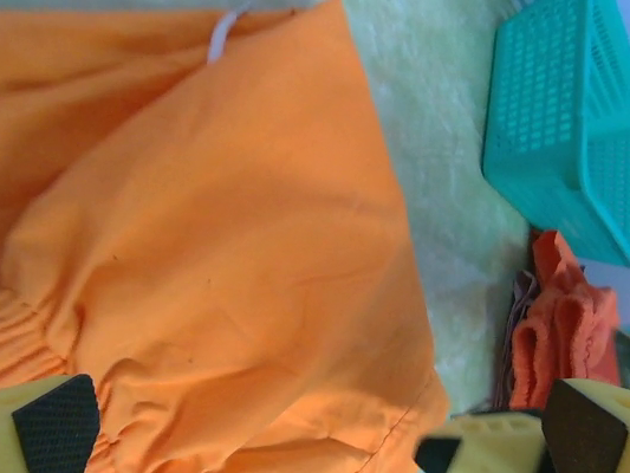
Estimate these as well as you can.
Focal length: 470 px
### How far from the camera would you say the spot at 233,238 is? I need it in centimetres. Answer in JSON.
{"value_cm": 19.7}

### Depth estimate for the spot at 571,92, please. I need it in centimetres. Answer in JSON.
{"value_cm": 41.1}

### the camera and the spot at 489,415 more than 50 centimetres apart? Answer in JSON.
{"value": false}

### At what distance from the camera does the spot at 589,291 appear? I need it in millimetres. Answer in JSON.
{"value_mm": 512}

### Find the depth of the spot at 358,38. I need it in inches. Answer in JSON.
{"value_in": 13.2}

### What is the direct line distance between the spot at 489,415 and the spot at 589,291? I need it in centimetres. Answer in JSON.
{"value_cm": 34.5}

